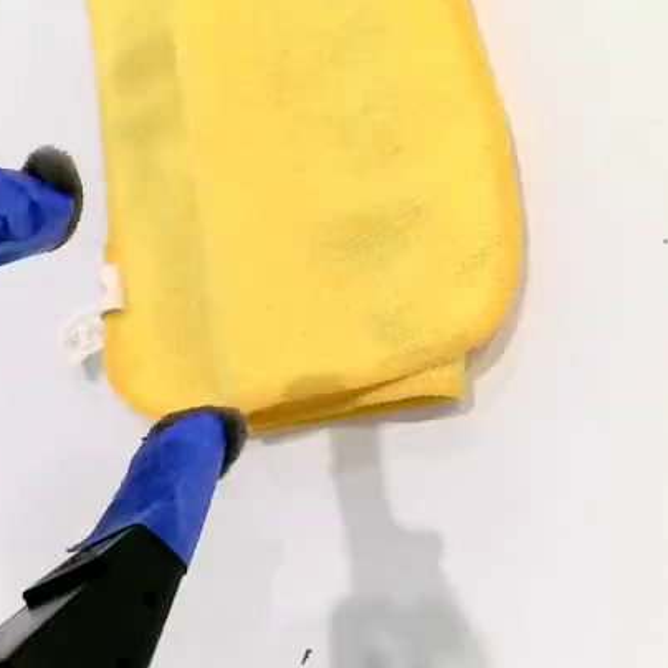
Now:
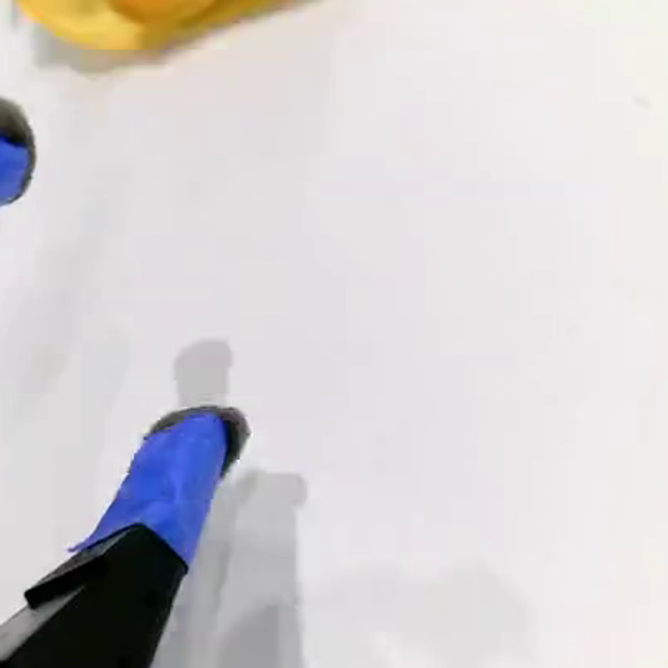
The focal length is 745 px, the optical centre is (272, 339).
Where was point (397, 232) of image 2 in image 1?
[504, 369]
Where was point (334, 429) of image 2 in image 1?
[502, 524]
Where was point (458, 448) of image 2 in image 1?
[606, 522]
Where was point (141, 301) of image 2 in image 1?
[296, 450]
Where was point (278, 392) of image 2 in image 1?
[445, 504]
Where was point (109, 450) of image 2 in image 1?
[310, 573]
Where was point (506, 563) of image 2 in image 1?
[667, 596]
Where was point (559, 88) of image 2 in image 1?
[600, 251]
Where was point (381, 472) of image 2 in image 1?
[551, 550]
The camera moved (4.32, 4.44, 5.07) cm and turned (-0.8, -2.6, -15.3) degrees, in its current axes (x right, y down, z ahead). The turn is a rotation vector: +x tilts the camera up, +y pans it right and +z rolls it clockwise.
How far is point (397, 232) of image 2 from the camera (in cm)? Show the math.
In image 1: (504, 369)
Lens distortion: small
With the camera's turn undone = (504, 369) rotated by (0.8, 2.6, 15.3) degrees = (526, 425)
Parallax in y = 425 − 232 = 193 px
Pixels from centre = 425 − 339 = 86 px
Depth = (focal length × move down − pixels from centre × move ahead) / parallax = (745 × 4.44 − 86 × 5.07) / 193 = (3307.8 − 436.02) / 193 = 2871.78 / 193 = 14.9 cm
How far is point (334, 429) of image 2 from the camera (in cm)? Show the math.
In image 1: (502, 524)
Lens distortion: small
With the camera's turn undone = (502, 524) rotated by (0.8, 2.6, 15.3) degrees = (482, 575)
Parallax in x = 482 − 334 = 148 px
Pixels from centre = 482 − 272 = 210 px
Depth = (focal length × move right − pixels from centre × move ahead) / parallax = (745 × 4.32 − 210 × 5.07) / 148 = (3218.4 − 1064.7) / 148 = 2153.7 / 148 = 14.6 cm
